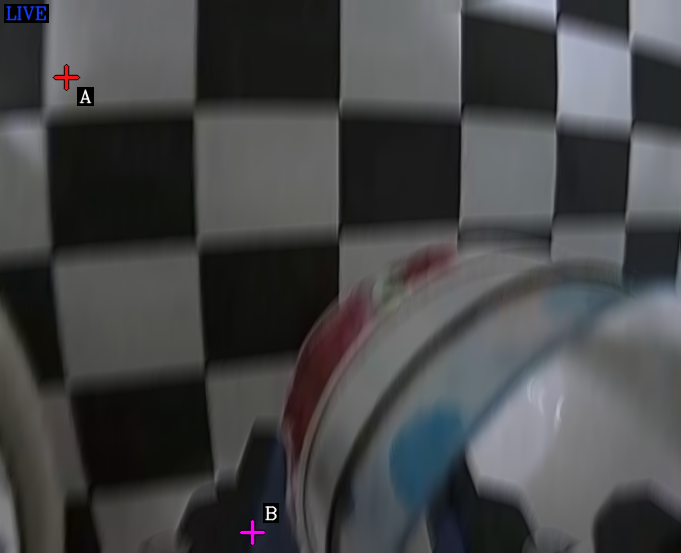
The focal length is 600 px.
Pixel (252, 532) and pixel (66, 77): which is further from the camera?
pixel (66, 77)

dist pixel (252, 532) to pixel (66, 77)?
~12.7 centimetres

